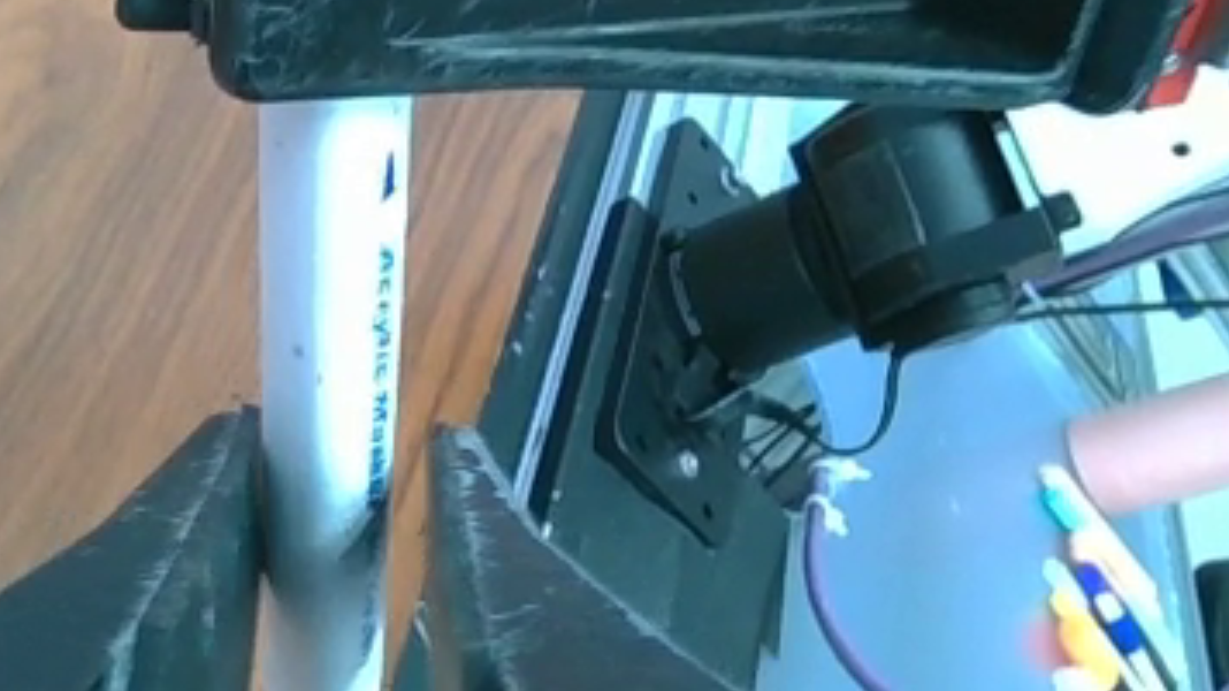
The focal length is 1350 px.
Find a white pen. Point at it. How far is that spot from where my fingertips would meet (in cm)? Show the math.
Where the fingertips would meet: pixel (340, 448), depth ≈ 14.8 cm
White pen: pixel (336, 153), depth ≈ 10.7 cm
Forward = object depth - fingertip depth = 10.7 - 14.8 = -4.1 cm
Right of the fingertips ≈ 0.2 cm
Down from the fingertips ≈ -3.0 cm
Total distance = √(forward² + right² + down²) = √((-4.1)² + 0.2² + (-3.0)²) = 5.1 cm
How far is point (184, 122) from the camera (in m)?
0.39
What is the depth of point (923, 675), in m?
0.58
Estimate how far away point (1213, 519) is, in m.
2.09
